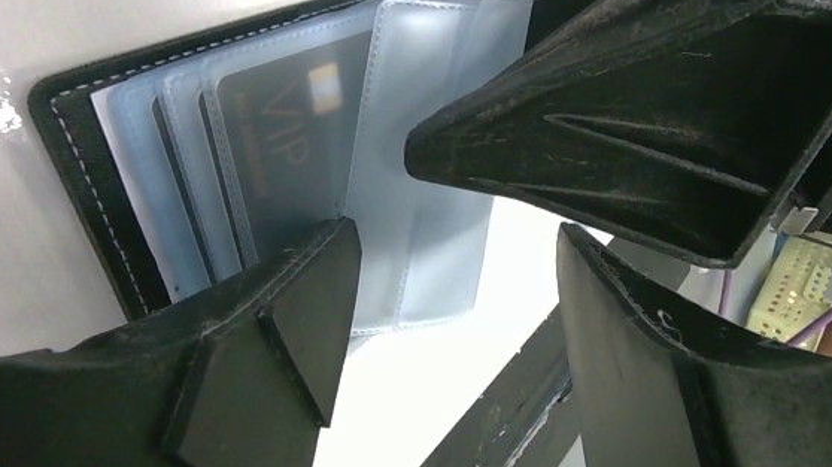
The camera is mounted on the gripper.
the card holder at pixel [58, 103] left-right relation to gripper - Left
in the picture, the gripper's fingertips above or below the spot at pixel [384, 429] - Above
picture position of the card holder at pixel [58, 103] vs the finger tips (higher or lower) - Higher
